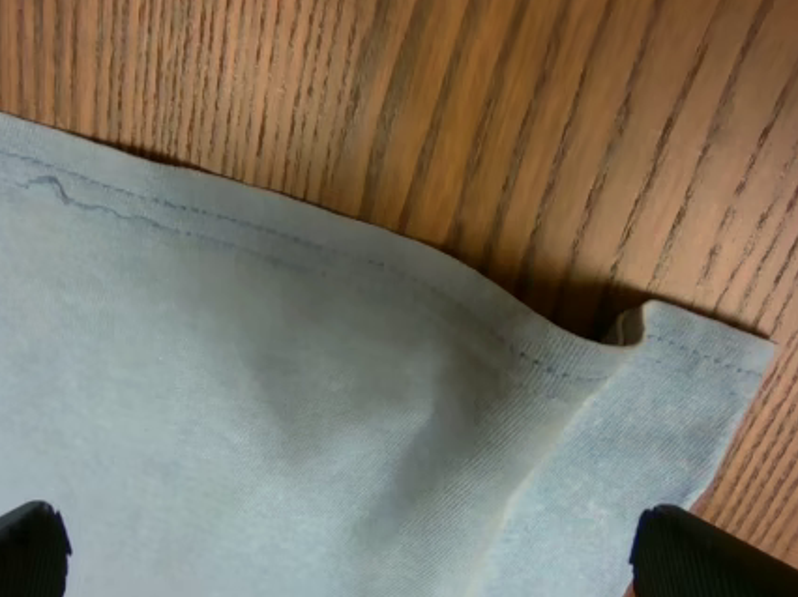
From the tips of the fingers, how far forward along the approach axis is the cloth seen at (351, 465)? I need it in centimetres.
6.7 cm more.

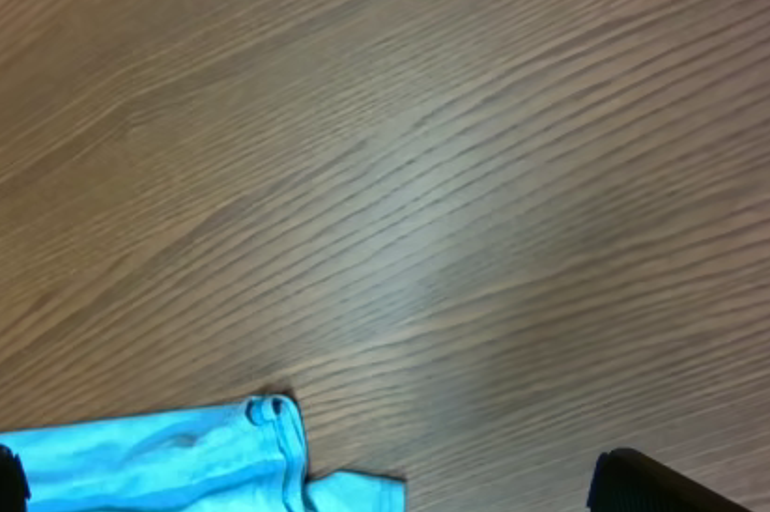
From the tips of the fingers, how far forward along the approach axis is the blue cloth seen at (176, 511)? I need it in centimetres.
24.3 cm more.

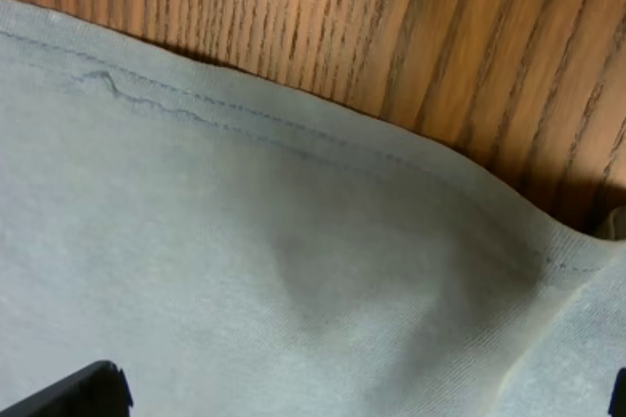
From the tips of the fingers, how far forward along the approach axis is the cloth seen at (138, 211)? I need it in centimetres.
6.9 cm more.

